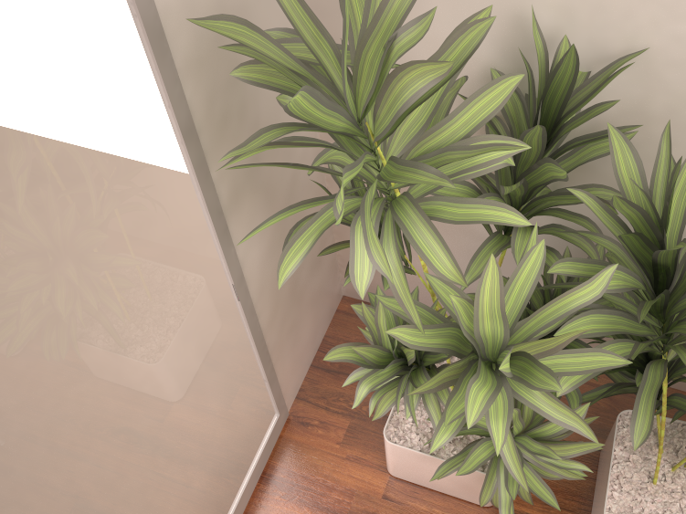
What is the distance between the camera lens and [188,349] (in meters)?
2.14

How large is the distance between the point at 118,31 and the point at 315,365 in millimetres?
1906

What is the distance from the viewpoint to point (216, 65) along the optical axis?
1947 millimetres

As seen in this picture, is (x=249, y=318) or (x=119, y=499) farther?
(x=249, y=318)

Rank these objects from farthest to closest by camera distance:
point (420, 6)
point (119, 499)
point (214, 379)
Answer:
1. point (214, 379)
2. point (420, 6)
3. point (119, 499)

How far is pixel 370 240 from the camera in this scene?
1513mm

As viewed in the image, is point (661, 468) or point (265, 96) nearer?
point (265, 96)

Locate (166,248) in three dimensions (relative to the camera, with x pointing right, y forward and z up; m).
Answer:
(-0.41, 1.91, 0.02)

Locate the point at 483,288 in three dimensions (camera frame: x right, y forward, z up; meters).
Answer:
(0.26, 1.51, -0.06)

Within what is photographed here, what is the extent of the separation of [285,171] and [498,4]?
0.79m

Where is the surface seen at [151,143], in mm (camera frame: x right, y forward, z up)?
(-404, 1743, 236)

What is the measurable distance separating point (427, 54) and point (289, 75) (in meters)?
0.80

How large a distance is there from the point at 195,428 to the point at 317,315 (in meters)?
0.95

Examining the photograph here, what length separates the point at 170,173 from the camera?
6.05ft

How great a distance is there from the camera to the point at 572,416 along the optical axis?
5.49 ft

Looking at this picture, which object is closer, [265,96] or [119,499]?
[119,499]

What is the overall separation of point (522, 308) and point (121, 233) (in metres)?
0.86

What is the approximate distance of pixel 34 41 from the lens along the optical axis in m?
1.35

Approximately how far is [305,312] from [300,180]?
0.59m

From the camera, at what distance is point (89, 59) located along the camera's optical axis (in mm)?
1491

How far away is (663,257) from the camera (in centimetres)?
176

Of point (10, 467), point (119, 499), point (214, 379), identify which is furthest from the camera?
point (214, 379)

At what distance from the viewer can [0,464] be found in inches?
59.0
